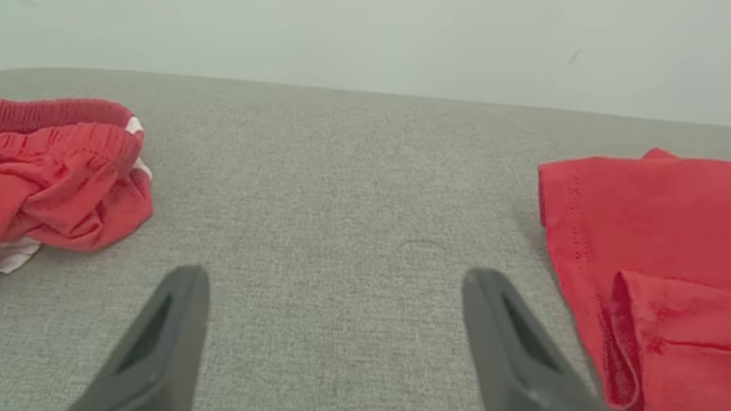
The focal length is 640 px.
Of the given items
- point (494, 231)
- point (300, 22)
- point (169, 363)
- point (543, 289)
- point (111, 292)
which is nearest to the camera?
point (169, 363)

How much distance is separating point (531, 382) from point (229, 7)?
0.65 m

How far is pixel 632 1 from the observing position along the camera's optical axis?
68.2 centimetres

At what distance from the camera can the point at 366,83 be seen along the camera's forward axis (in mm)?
709

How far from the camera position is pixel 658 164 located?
0.32 meters

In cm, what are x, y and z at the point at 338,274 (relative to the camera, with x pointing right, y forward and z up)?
(-1.2, 28.4, -3.1)

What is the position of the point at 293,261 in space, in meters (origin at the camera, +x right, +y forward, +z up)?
(-0.033, 0.289, -0.026)

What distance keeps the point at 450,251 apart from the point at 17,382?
19.5 cm

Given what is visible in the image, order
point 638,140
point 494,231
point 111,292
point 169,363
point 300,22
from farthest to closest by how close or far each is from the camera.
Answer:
1. point 300,22
2. point 638,140
3. point 494,231
4. point 111,292
5. point 169,363

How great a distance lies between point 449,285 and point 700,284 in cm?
10.6

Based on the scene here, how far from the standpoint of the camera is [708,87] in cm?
72.6

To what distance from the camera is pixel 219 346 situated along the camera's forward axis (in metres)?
0.24

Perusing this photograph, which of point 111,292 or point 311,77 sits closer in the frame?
point 111,292

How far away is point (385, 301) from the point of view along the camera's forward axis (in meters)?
0.27

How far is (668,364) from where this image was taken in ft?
0.78

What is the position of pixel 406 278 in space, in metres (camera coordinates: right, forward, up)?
(0.019, 0.287, -0.033)

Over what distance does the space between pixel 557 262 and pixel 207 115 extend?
0.25m

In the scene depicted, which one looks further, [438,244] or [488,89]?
[488,89]

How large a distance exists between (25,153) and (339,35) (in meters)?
0.45

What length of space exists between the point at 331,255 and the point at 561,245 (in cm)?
10.7

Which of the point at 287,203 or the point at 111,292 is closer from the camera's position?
the point at 111,292

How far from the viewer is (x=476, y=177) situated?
37.4cm

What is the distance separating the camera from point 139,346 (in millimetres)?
86
